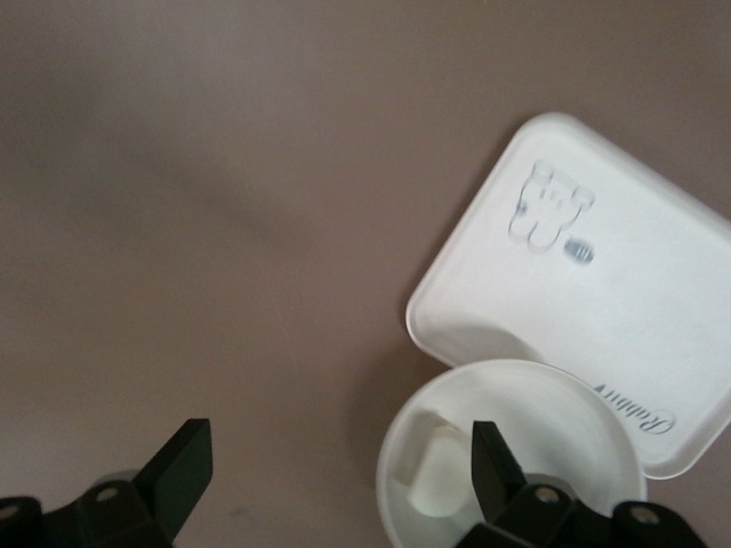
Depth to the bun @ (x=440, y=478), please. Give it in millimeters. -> Its depth is about 372 millimeters.
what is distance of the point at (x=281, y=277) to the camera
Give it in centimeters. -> I'd say 38.7 centimeters.
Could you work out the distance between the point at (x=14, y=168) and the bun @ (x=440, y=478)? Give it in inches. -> The distance is about 17.5 inches.
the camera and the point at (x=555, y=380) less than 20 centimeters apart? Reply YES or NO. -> NO.
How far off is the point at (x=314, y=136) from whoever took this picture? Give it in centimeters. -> About 36.2 centimeters from the camera.
